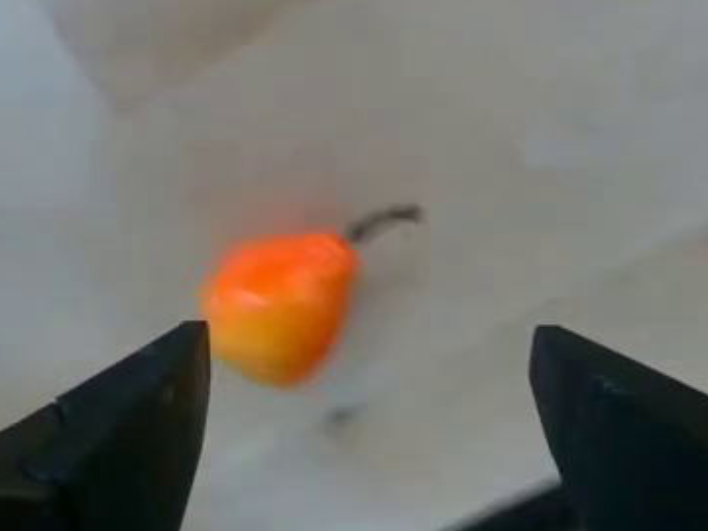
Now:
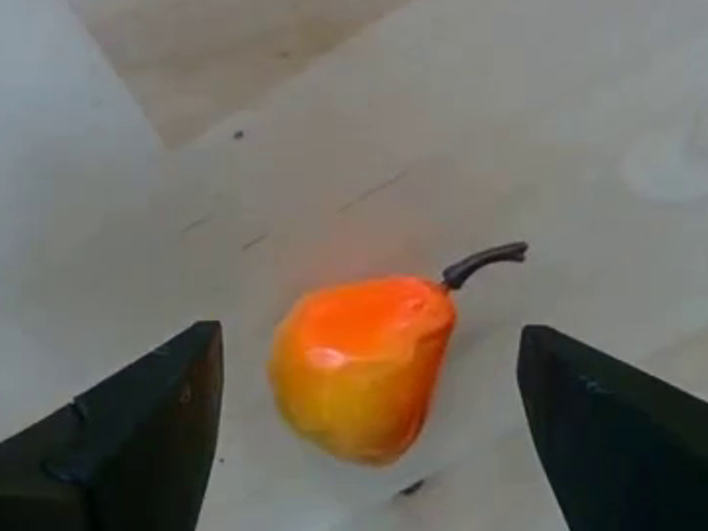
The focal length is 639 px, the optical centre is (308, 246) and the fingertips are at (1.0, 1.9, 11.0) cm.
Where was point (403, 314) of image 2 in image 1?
[316, 265]
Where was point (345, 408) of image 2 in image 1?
[265, 342]
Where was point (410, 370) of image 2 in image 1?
[322, 312]
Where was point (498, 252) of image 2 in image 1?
[390, 212]
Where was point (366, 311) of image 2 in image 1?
[283, 263]
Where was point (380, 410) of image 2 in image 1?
[295, 344]
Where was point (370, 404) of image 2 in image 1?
[287, 339]
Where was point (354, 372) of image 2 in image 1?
[274, 314]
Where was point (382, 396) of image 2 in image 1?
[297, 332]
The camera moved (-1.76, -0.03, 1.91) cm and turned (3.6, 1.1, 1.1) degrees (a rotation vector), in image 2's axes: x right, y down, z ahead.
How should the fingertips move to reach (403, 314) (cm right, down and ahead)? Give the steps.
Match in image 1: (316, 265)
Lens distortion: small
Without the rotation = (316, 265) rotated by (-3.6, -1.1, -1.1) degrees = (304, 305)
Shift in x = 304 − 403 = -99 px
Pixels from centre = 304 − 308 = -4 px
Depth = (focal length × move right − pixels from centre × move ahead) ÷ shift = (639 × (-1.76) − (-4) × 1.91) ÷ (-99) = (-1124.64 − (-7.64)) ÷ (-99) = -1117 ÷ (-99) = 11.3 cm
Right of the camera = (x − centre x) × depth ÷ focal length = (403 − 308) × 11.3 ÷ 639 = 1.7 cm
Down from the camera = (y − centre y) × depth ÷ focal length = (314 − 246) × 11.3 ÷ 639 = 1.2 cm
Offset = (right, down, depth) − fingertips = (1.7, 1.2, 11.3) − (1.0, 1.9, 11.0) = (0.7, -0.7, 0.3) cm
Would the fingertips close on that exact spot? yes
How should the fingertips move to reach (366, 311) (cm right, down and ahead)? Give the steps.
Match in image 1: (283, 263)
Lens distortion: small
Without the rotation = (283, 263) rotated by (-3.6, -1.1, -1.1) degrees = (271, 304)
Shift in x = 271 − 366 = -95 px
Pixels from centre = 271 − 308 = -37 px
Depth = (focal length × move right − pixels from centre × move ahead) ÷ shift = (639 × (-1.76) − (-37) × 1.91) ÷ (-95) = (-1124.64 − (-70.67)) ÷ (-95) = -1053.97 ÷ (-95) = 11.1 cm
Right of the camera = (x − centre x) × depth ÷ focal length = (366 − 308) × 11.1 ÷ 639 = 1.0 cm
Down from the camera = (y − centre y) × depth ÷ focal length = (311 − 246) × 11.1 ÷ 639 = 1.1 cm
Offset = (right, down, depth) − fingertips = (1.0, 1.1, 11.1) − (1.0, 1.9, 11.0) = (0.0, -0.8, 0.1) cm
Would the fingertips close on that exact spot? yes
